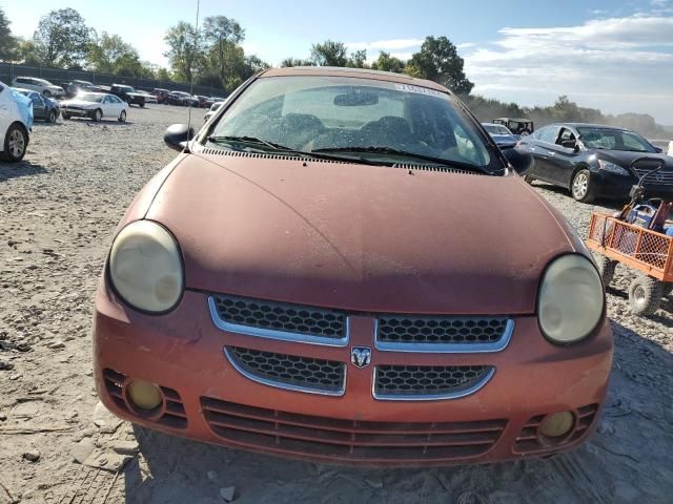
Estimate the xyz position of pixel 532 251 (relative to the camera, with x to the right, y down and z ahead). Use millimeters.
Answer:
(718, -2, 2090)

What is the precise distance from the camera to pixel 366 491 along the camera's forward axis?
212cm

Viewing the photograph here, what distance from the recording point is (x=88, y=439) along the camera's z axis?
2.28 metres

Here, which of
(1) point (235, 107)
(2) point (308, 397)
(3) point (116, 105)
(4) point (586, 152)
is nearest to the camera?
(2) point (308, 397)

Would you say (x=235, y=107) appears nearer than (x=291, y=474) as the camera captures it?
No

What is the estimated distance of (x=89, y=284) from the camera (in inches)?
157

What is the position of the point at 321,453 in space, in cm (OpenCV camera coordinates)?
(-5, 65, 185)

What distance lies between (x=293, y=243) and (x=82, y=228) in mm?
4244

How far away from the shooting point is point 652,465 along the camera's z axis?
2.43 meters

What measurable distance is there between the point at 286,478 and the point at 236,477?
0.62 ft

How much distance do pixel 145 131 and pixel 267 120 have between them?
1857cm

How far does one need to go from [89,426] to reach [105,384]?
0.56 m

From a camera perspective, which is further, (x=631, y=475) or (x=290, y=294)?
(x=631, y=475)

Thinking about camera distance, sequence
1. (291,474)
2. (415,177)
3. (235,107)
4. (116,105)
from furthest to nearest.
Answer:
(116,105) → (235,107) → (415,177) → (291,474)

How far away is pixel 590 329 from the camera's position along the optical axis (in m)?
1.98

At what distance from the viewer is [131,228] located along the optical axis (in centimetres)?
199

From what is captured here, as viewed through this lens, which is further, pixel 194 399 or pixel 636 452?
pixel 636 452

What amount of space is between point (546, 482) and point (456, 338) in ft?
2.87

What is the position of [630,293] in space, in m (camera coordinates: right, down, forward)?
(2.39, 0.34, 4.64)

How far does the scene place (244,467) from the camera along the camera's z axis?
2.19m

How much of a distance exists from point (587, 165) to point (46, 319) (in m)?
9.52

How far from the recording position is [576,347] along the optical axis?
1.94 meters

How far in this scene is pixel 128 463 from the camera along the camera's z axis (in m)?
2.16
